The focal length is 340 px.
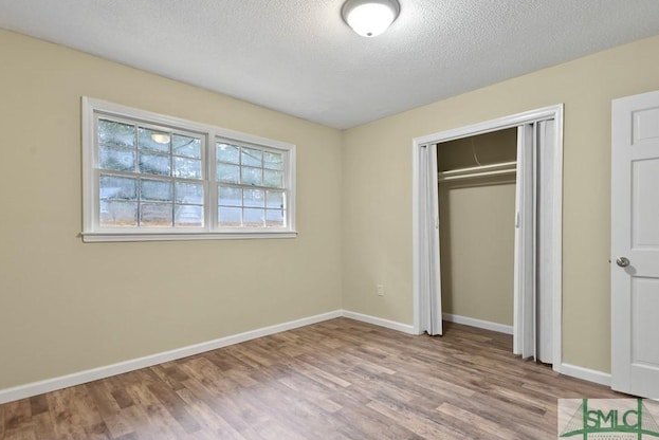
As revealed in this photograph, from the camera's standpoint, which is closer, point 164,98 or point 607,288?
point 607,288

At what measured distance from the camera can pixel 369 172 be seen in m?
4.40

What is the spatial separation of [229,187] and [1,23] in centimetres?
202

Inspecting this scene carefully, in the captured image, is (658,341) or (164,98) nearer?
(658,341)

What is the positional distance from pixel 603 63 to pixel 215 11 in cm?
293

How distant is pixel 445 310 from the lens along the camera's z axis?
4.52 meters

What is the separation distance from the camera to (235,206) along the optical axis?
3.67m

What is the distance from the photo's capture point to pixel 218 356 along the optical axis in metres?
3.18

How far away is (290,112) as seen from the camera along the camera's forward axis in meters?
4.05

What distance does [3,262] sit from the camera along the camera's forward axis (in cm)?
233

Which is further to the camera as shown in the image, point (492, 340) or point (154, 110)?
point (492, 340)

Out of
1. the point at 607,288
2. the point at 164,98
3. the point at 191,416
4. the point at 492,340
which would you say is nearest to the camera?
the point at 191,416

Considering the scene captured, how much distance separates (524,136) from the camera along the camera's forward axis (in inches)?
123

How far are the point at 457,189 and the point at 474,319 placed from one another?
1654 mm

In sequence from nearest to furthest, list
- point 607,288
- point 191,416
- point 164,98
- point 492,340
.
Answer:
point 191,416, point 607,288, point 164,98, point 492,340

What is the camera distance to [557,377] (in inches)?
108

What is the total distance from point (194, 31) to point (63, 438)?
2685mm

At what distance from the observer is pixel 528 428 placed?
6.54 ft

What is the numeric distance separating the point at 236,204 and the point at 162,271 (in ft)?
3.33

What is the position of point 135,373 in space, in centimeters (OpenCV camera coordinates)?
(-160, 128, 280)

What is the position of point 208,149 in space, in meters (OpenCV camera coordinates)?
(-1.22, -0.71, 3.40)

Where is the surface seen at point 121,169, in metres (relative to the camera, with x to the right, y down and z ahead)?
(-1.79, -0.43, 2.88)

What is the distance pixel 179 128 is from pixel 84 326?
73.3 inches
